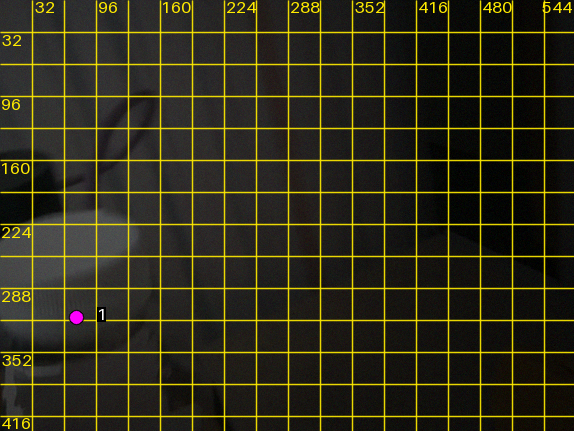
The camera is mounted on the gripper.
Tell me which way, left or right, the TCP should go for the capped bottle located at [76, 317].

left

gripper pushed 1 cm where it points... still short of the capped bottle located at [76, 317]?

yes

